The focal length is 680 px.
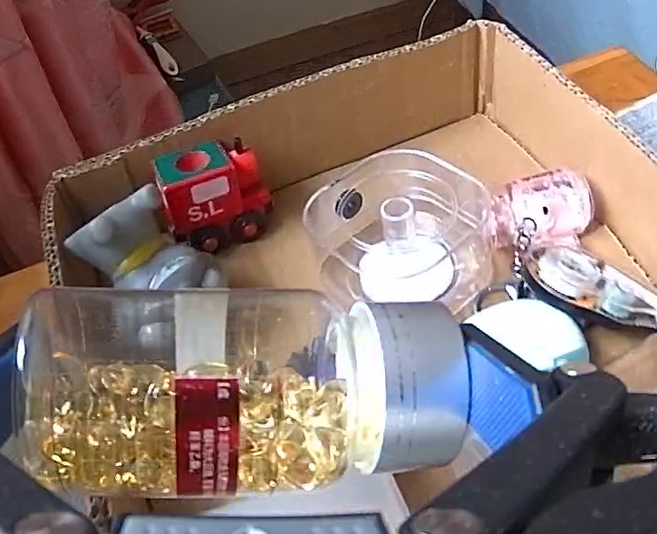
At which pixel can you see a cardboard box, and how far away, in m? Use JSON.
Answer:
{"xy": [547, 79], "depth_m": 0.314}

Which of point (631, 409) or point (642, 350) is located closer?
point (631, 409)

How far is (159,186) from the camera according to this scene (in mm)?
314

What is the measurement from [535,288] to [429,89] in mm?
138

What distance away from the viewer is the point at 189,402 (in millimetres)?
111

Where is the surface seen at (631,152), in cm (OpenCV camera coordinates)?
(13.5, -4.6, 27.4)

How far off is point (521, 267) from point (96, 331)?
0.223 metres

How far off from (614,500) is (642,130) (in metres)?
0.370

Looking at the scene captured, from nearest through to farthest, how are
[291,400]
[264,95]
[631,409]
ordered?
[631,409]
[291,400]
[264,95]

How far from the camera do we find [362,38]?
54.62 inches

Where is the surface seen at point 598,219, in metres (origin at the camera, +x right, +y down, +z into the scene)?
(0.135, -0.020, 0.319)

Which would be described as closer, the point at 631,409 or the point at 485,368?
the point at 631,409

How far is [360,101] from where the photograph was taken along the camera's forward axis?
347 mm

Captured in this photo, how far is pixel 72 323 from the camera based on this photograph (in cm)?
11.7

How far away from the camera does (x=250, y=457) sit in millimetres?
115

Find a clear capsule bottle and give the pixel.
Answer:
[203,392]

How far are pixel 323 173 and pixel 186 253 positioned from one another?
0.115 m

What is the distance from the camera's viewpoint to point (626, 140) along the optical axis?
0.274 metres

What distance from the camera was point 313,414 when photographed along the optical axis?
0.120 meters
